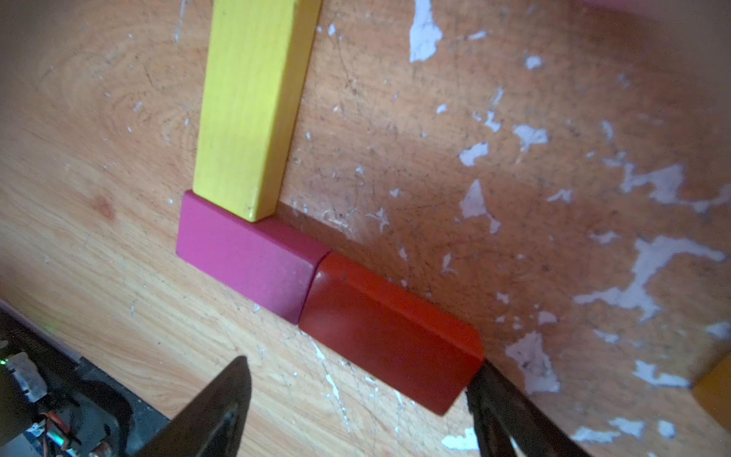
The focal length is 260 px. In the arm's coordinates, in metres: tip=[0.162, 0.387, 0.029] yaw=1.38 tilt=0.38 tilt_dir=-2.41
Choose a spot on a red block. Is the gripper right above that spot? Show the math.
Red block: at (391, 336)
Where the gripper would land: (359, 369)
Offset right in the picture ≈ 0.011 m
Offset up in the picture ≈ 0.016 m
Picture right, in the arm's axes = (cos(yaw), sin(yaw)) = (cos(1.38), sin(1.38)) = (0.190, 0.982)
Picture up, in the arm's axes = (-sin(yaw), cos(yaw)) = (-0.982, 0.190)
Move = offset right × picture right + offset up × picture up = 0.011 × (0.190, 0.982) + 0.016 × (-0.982, 0.190) = (-0.014, 0.014) m
Target = tip + move = (0.162, 0.387) + (-0.014, 0.014) = (0.148, 0.401) m
Length of the move = √((-0.014)² + 0.014²) = 0.01980 m
Lined up (within 0.02 m)? 0.01980 < 0.02, so yes
